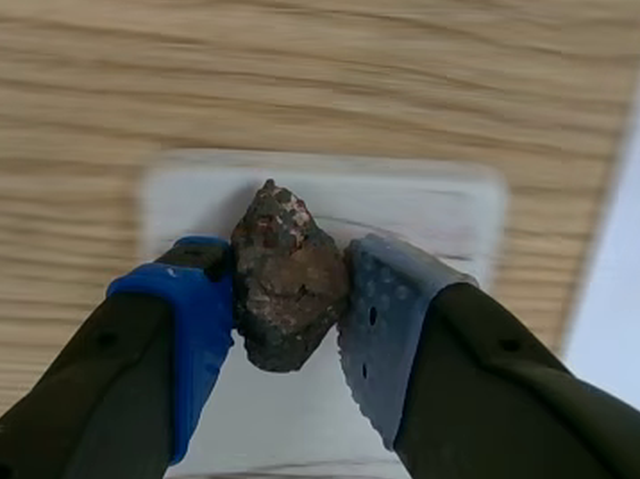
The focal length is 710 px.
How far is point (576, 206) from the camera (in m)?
0.129
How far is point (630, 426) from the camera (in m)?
0.084
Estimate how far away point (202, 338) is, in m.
0.127
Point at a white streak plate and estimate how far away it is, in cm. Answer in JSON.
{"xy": [306, 469], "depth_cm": 14.6}
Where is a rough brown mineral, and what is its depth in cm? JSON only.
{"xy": [283, 295], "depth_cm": 13.7}
